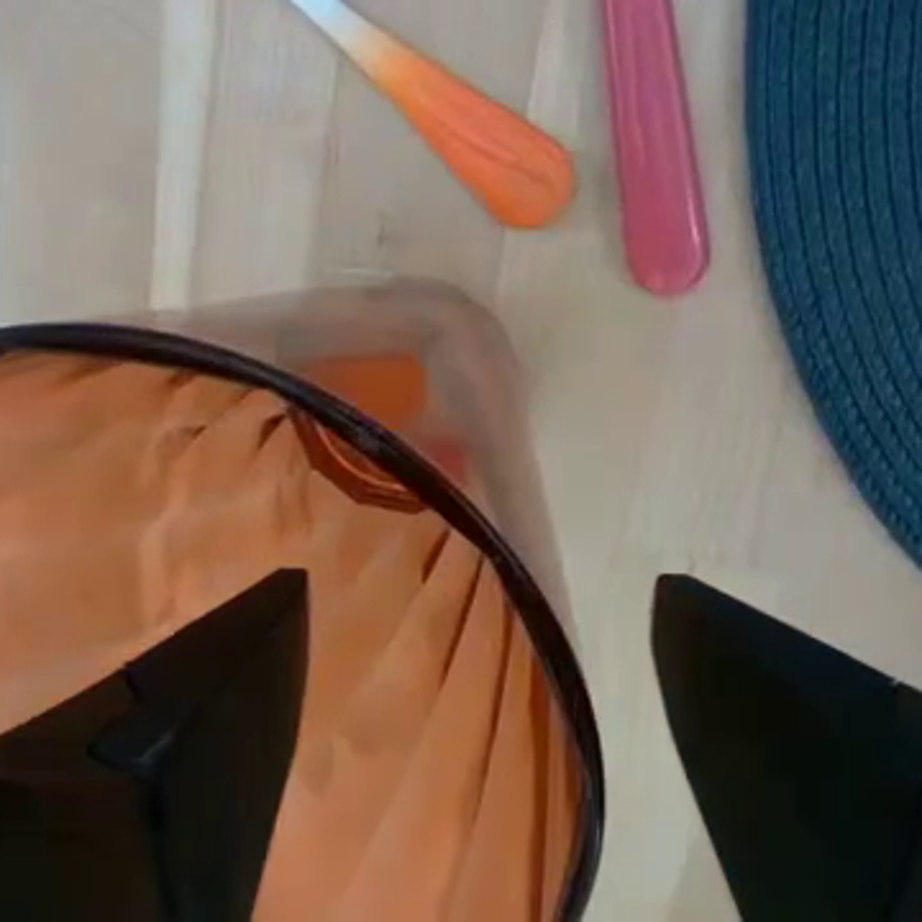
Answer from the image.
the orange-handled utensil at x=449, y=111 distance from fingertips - 132 mm
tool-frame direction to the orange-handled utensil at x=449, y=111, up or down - up
